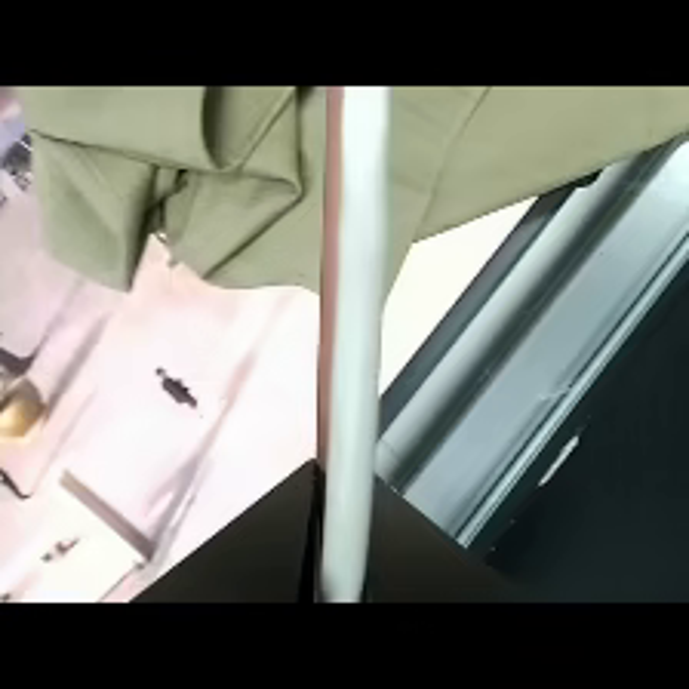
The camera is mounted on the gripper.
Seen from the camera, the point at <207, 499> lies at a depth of 0.376 m.
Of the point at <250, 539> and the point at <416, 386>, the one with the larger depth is the point at <416, 386>.
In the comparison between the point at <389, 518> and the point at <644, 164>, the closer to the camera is the point at <389, 518>.
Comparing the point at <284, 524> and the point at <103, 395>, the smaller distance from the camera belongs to the point at <284, 524>.
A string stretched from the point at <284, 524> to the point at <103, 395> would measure 0.322 m.
